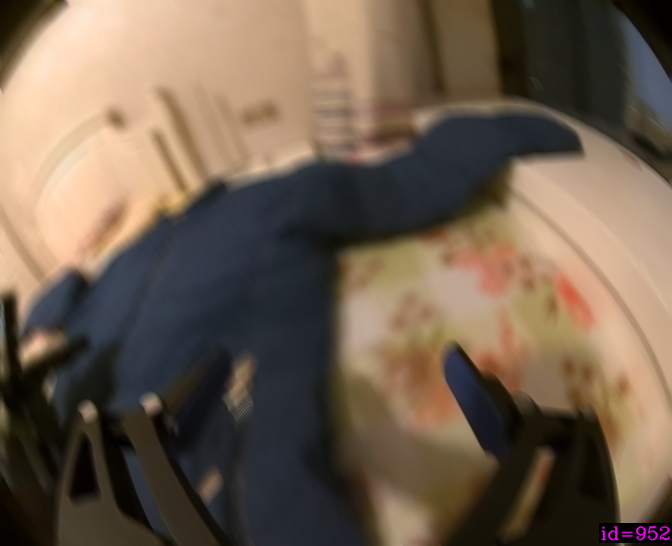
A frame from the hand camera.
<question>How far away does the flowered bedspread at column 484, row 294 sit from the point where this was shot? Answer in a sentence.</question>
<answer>In camera coordinates, the flowered bedspread at column 484, row 294 has a depth of 19.4 cm.</answer>
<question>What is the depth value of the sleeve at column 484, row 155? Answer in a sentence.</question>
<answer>Along the camera's viewing axis, the sleeve at column 484, row 155 is 22.6 cm out.</answer>
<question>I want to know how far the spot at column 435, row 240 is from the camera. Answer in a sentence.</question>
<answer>From the lens, the spot at column 435, row 240 is about 24.9 cm away.</answer>
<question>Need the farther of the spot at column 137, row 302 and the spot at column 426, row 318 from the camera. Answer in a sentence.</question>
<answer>Of the spot at column 137, row 302 and the spot at column 426, row 318, the more remote from the camera is the spot at column 137, row 302.</answer>
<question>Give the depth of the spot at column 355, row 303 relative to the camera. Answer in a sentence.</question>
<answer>From the lens, the spot at column 355, row 303 is about 21.9 cm away.</answer>
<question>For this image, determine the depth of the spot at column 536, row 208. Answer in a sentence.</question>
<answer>The spot at column 536, row 208 lies at roughly 20.1 cm from the camera.</answer>
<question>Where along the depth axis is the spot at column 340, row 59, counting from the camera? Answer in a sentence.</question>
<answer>The spot at column 340, row 59 has a depth from the camera of 56.9 cm.</answer>
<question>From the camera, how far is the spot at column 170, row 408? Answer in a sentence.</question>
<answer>The distance between the camera and the spot at column 170, row 408 comes out to 6.2 cm.</answer>
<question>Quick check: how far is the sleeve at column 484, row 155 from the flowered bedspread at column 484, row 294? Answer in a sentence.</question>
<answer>Taking depth into account, the sleeve at column 484, row 155 and the flowered bedspread at column 484, row 294 are 15.4 cm apart.</answer>
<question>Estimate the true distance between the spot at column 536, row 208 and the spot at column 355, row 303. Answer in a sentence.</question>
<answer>The distance separating the spot at column 536, row 208 and the spot at column 355, row 303 is roughly 21.0 cm.</answer>
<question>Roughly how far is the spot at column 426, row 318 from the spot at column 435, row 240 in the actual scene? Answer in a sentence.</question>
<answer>The vector from the spot at column 426, row 318 to the spot at column 435, row 240 has a length of 9.5 cm.</answer>
